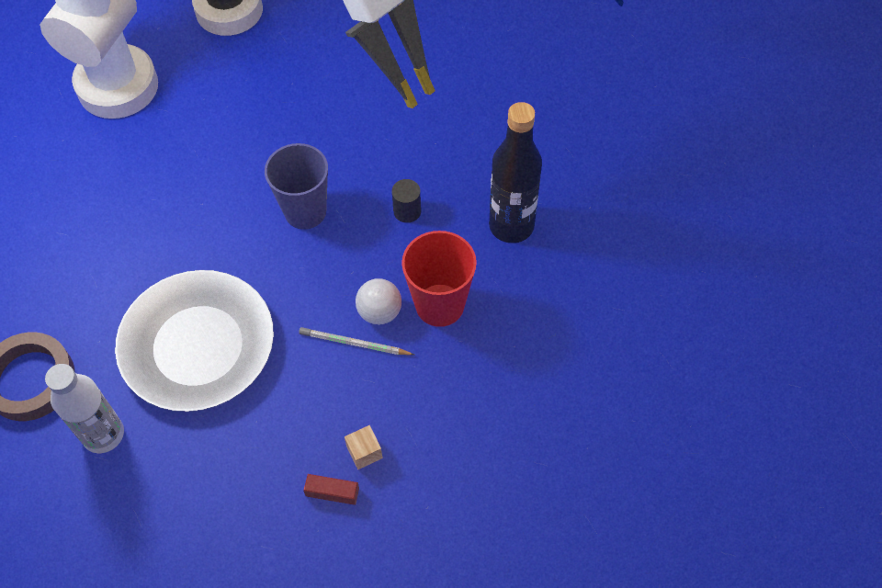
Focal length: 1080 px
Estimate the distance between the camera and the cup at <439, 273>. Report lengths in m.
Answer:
1.35 m
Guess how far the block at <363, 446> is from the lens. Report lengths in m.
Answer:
1.24 m
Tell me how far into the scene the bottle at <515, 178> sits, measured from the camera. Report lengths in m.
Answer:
1.28 m
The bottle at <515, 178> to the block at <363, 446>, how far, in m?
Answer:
0.36 m
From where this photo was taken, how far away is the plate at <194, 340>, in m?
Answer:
1.34 m
